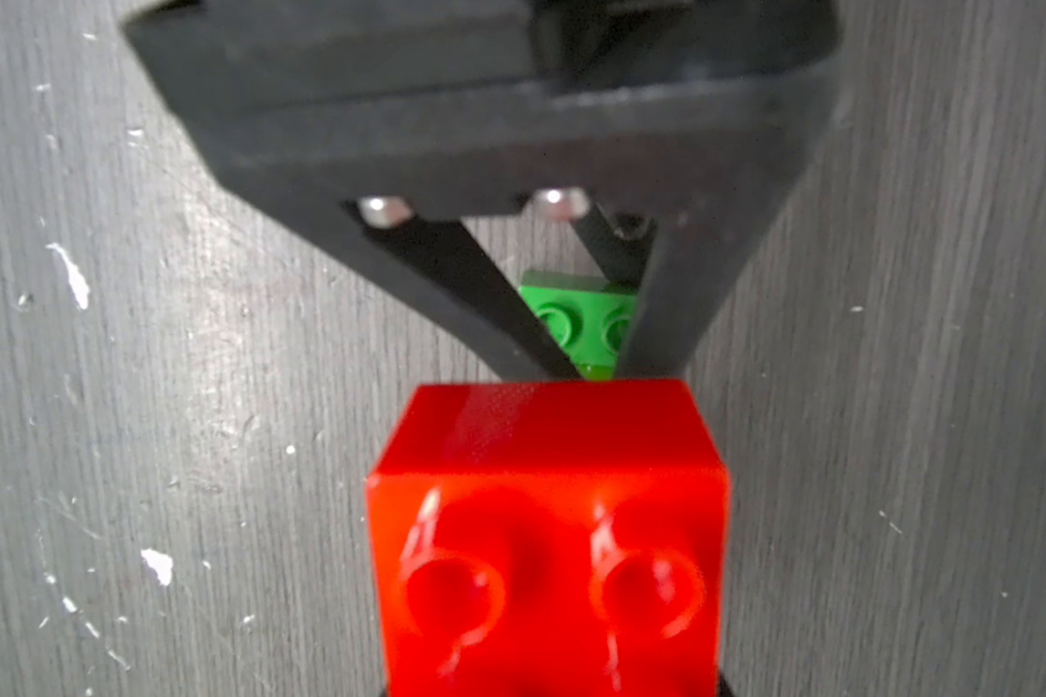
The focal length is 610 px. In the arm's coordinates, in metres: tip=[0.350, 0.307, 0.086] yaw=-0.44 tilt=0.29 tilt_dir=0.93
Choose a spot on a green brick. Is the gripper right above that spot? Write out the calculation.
Green brick: pixel (583, 307)
Spot straight below the gripper: (583, 656)
Offset right in the image ≈ 0.002 m
Offset up in the image ≈ 0.042 m
Image right, in the arm's axes = (cos(yaw), sin(yaw)) = (cos(-0.44), sin(-0.44)) = (0.905, -0.426)
Image up, in the arm's axes = (-sin(yaw), cos(yaw)) = (0.426, 0.905)
Move = offset right × image right + offset up × image up = 0.002 × (0.905, -0.426) + 0.042 × (0.426, 0.905) = (0.020, 0.037) m
Goal = tip + move = (0.350, 0.307) + (0.020, 0.037) = (0.370, 0.344) m
Distance to move = √(0.020² + 0.037²) = 0.042 m
Lined up (within 0.02 m)? 0.042 ≥ 0.02, so no
